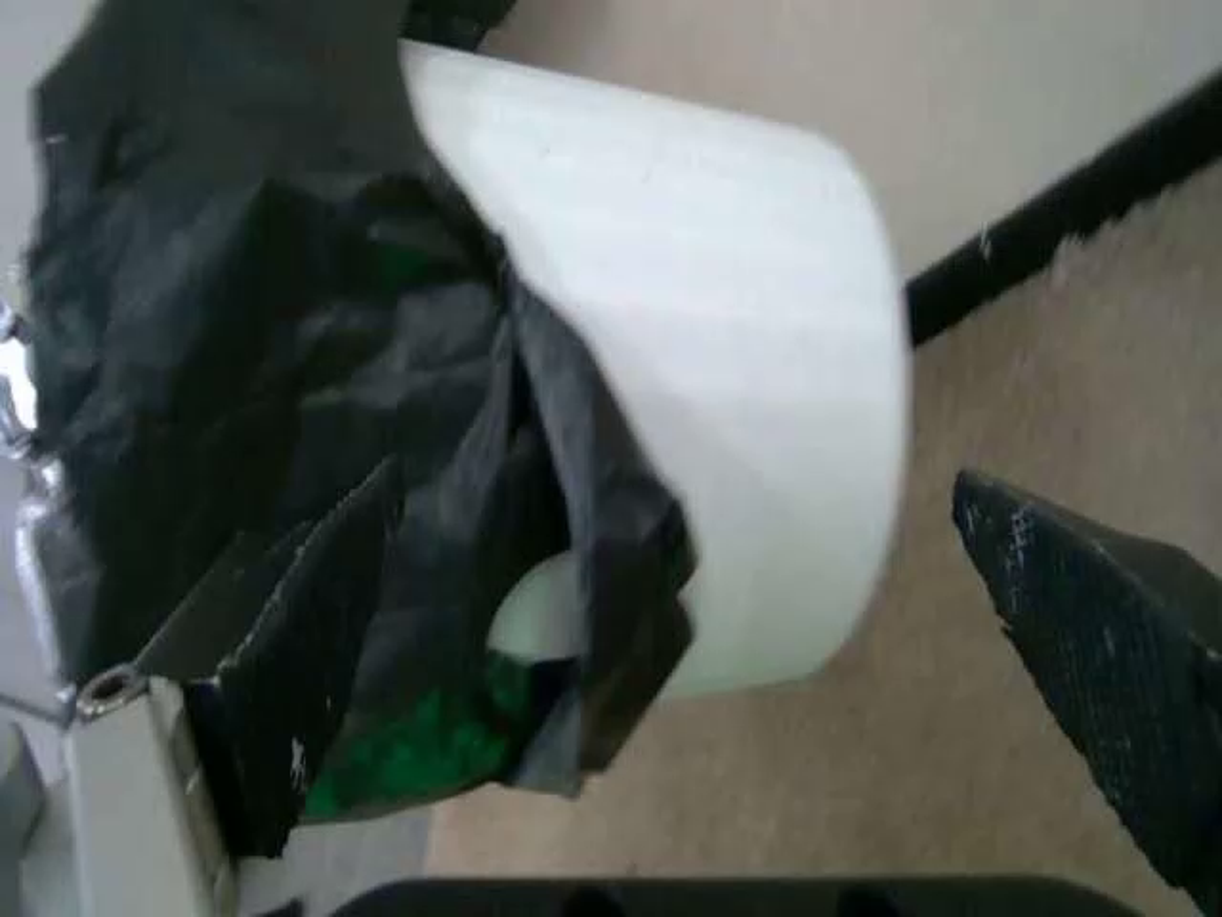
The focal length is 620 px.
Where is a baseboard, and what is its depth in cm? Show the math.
Position in the image: (1177, 142)
Edge pixels: (1053, 186), (1085, 233)
Span in pixels = √((1085 - 1053)² + (233 - 186)²) = 57 px
True span ≈ 4.2 cm
Distance = focal length × true span / span in pixels = 620 × 4.2 / 57 = 45.7 cm
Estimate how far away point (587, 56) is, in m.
0.447
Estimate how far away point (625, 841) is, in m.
0.589
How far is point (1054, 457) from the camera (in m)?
0.447
